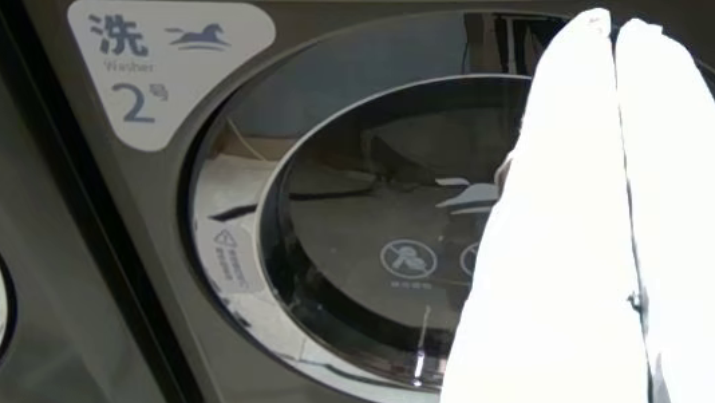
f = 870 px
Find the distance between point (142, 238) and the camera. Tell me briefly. Point (142, 238) is at a depth of 89.4 cm.
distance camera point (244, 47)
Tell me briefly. The distance between the lens and point (244, 47) is 66.3 cm.
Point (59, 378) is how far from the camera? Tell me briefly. The z-distance from the camera to point (59, 378) is 107.7 cm.
